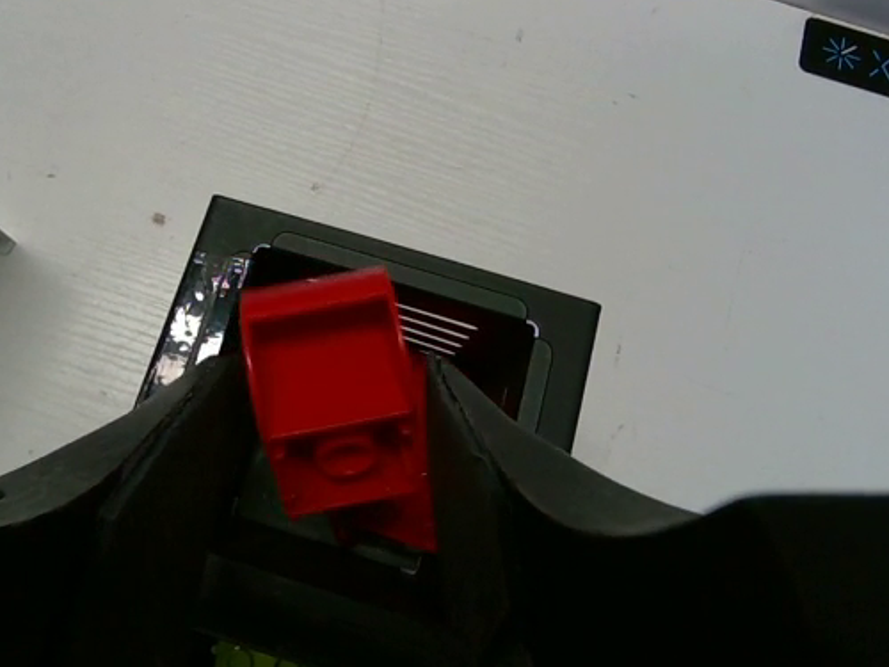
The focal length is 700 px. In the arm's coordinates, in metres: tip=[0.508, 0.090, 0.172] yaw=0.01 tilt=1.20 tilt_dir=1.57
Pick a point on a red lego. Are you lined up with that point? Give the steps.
Red lego: at (326, 353)
Spot straight below the gripper: (326, 374)
Error right in the image ≈ 0.000 m
Error up in the image ≈ 0.004 m
Image right, in the arm's axes = (cos(yaw), sin(yaw)) = (cos(0.01), sin(0.01)) = (1.000, 0.010)
Image up, in the arm's axes = (-sin(yaw), cos(yaw)) = (-0.010, 1.000)
Move = error right × image right + error up × image up = 0.000 × (1.000, 0.010) + 0.004 × (-0.010, 1.000) = (0.000, 0.004) m
New position = tip + move = (0.508, 0.090) + (0.000, 0.004) = (0.508, 0.094) m
Length of the move = √(0.000² + 0.004²) = 0.004 m
Lined up (within 0.02 m)? 0.004 < 0.02, so yes
